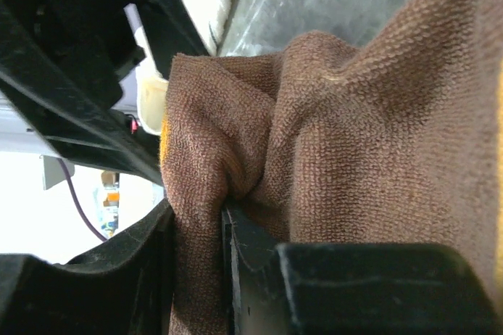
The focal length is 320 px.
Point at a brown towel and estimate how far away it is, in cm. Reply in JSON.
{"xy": [332, 131], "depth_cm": 10.2}
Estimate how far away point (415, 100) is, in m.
0.088
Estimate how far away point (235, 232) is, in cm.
9.2
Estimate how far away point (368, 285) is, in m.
0.031
